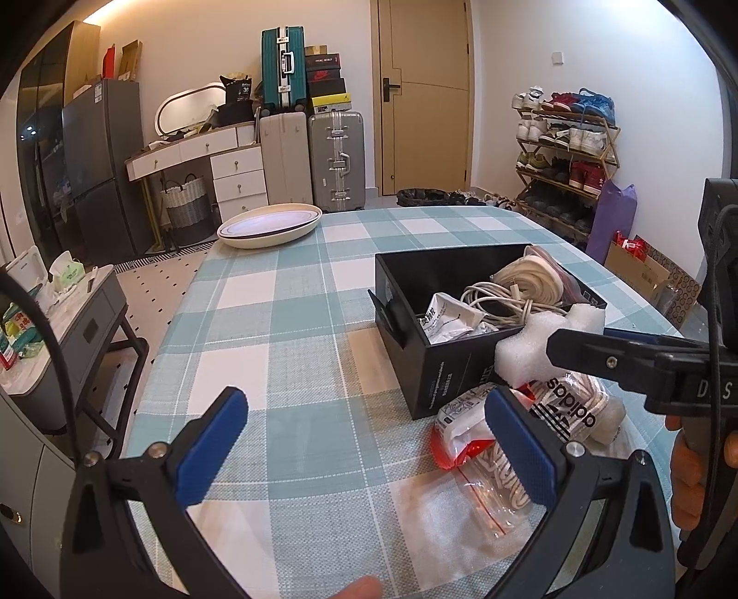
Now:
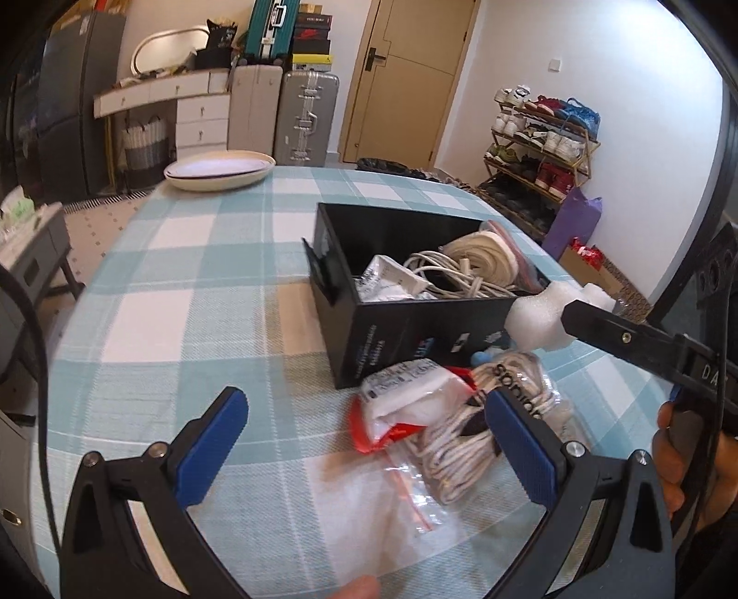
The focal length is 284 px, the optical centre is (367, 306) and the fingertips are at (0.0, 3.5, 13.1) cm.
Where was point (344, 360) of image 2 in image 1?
[419, 394]
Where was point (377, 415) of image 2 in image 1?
[454, 436]
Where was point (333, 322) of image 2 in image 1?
[405, 362]
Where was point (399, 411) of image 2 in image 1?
[472, 429]
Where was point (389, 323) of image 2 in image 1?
[455, 357]
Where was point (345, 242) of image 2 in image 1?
[404, 286]
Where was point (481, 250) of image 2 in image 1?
[527, 274]
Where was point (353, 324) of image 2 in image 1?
[424, 363]
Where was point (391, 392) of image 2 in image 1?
[463, 416]
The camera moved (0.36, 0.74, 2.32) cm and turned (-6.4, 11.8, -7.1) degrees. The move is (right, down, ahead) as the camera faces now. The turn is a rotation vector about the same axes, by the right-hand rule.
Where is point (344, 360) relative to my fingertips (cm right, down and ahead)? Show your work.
Same point in image 1: (419, 394)
Lens distortion: small
Corrected for the turn = (419, 394) rotated by (6.4, -11.8, 7.1) degrees = (351, 361)
Shift in x = 351 - 344 = 7 px, too small to triangulate
Estimated depth ≈ 15.5 cm
Right of the camera = (x - centre x) × depth / focal length = (344 - 367) × 15.5 / 284 = -1.3 cm
Down from the camera = (y - centre y) × depth / focal length = (360 - 306) × 15.5 / 284 = 2.9 cm
From the fingertips = (right, down, depth) - fingertips = (-1.3, 2.9, 15.5) - (0.0, 3.5, 13.1) = (-1.3, -0.6, 2.4) cm
Between the fingers? no
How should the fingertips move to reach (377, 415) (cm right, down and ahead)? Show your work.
Same point in image 1: (454, 436)
Lens distortion: too large to triangulate
Estimated depth ≈ 12.1 cm
Right of the camera ≈ 0.5 cm
Down from the camera ≈ 4.9 cm
From the fingertips = (right, down, depth) - fingertips = (0.5, 4.9, 12.1) - (0.0, 3.5, 13.1) = (0.5, 1.4, -1.0) cm
Between the fingers? maybe
